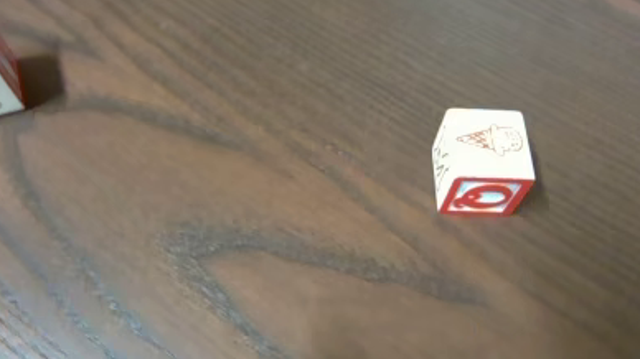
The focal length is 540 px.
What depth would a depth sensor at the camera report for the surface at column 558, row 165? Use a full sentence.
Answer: The surface at column 558, row 165 appears at a camera distance of 222 mm.
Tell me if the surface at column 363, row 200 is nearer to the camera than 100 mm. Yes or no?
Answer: No.
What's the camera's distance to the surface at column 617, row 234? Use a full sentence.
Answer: The surface at column 617, row 234 appears at a camera distance of 205 mm.
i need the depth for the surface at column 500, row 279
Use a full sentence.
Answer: The surface at column 500, row 279 sits 195 mm from the camera.
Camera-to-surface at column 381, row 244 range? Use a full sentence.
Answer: The photo places the surface at column 381, row 244 at a depth of 201 mm.
